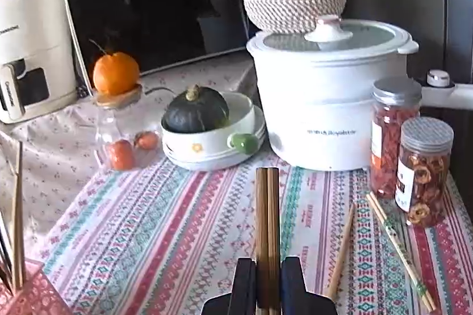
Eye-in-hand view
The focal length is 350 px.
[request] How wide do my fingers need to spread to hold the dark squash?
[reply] 98 mm
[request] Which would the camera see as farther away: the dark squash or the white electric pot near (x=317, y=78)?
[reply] the dark squash
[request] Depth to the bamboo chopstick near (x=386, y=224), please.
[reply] 395 mm
